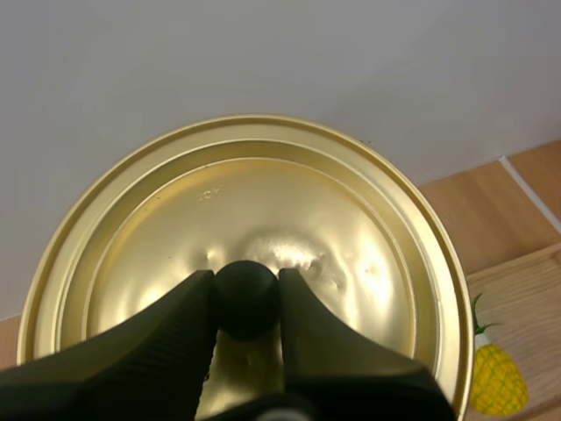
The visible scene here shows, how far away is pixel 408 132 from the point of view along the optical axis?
1.270ft

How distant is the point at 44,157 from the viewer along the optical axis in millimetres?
250

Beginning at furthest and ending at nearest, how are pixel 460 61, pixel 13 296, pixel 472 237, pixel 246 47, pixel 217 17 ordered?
pixel 472 237, pixel 13 296, pixel 460 61, pixel 246 47, pixel 217 17

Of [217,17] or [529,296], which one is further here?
[529,296]

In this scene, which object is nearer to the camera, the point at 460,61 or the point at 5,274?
the point at 460,61

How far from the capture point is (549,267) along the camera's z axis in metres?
0.437

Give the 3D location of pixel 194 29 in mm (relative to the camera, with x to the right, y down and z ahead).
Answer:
(-56, -110, 206)

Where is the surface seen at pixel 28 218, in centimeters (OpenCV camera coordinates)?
(-23.0, 0.8, 30.1)

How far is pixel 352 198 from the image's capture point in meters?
0.156

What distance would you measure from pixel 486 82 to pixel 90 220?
0.391 metres

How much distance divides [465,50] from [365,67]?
0.338 feet

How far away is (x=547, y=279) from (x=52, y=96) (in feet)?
1.805

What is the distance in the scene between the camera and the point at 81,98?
21.9 centimetres

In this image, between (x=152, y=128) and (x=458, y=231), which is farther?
(x=458, y=231)

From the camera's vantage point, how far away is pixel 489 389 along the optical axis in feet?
1.080

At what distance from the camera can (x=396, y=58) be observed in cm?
28.5

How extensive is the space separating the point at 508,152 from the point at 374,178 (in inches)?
19.43

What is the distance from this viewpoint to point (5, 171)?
0.817ft

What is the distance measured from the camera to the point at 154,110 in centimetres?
24.8

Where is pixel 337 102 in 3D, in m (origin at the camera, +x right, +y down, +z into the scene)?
(0.046, -0.097, 0.307)

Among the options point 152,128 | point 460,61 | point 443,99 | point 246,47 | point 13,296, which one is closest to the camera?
point 246,47

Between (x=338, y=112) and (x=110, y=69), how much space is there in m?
0.192

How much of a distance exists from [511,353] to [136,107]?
1.517 ft
